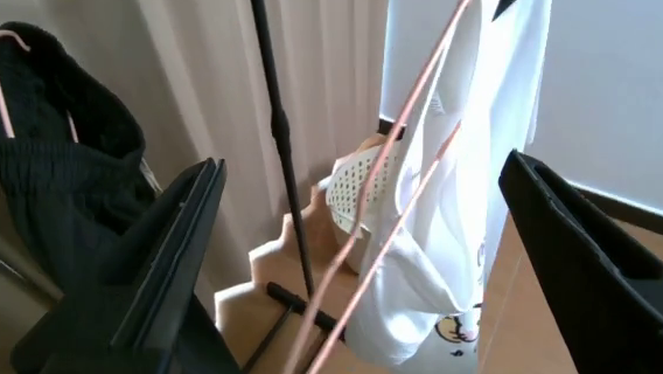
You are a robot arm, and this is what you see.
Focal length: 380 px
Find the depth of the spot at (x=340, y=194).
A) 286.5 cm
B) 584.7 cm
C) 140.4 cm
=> C
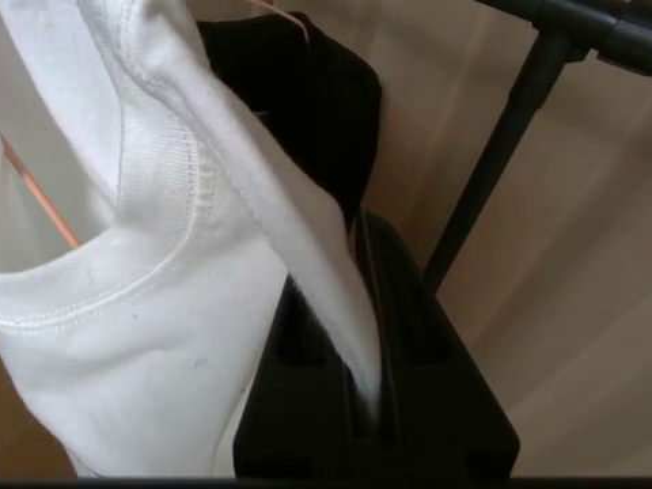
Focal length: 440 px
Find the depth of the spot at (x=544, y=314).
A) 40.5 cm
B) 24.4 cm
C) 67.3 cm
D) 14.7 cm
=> C
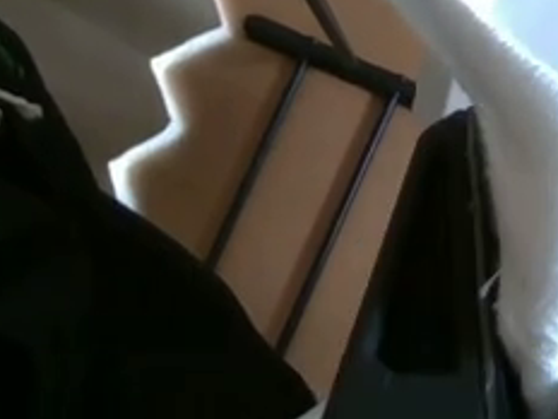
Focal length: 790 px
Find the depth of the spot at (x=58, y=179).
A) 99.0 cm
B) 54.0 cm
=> B
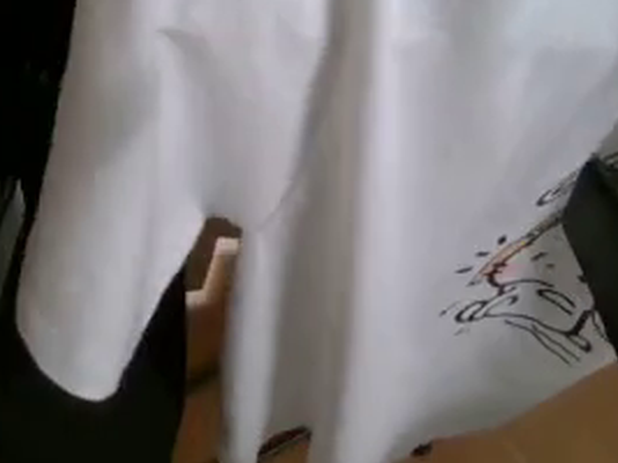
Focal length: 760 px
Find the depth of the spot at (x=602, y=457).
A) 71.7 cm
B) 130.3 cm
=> B
